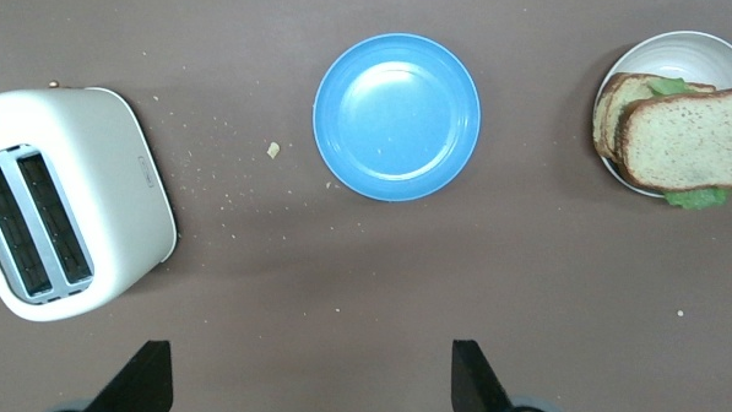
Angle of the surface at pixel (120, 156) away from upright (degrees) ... 0 degrees
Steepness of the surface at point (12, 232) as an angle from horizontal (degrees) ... 60 degrees
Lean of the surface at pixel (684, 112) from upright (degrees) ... 88 degrees
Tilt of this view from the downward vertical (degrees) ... 13 degrees
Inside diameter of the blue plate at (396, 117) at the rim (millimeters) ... 184 millimetres
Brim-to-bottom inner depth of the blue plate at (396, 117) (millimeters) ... 14 millimetres
